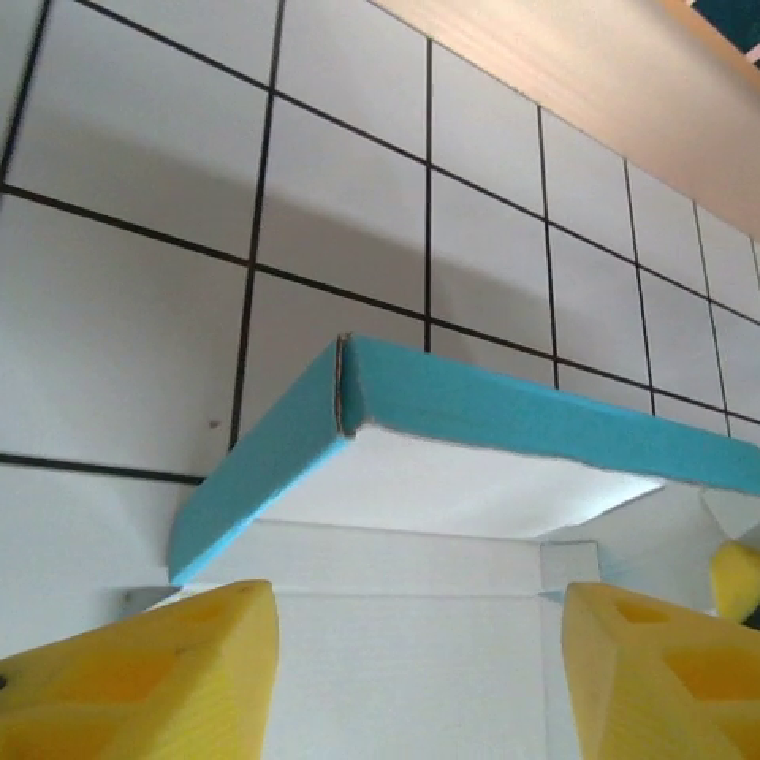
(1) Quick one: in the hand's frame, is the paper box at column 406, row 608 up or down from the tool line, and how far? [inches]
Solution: Down by 5.8 inches.
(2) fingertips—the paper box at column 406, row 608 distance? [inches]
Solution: Approximately 8.1 inches.
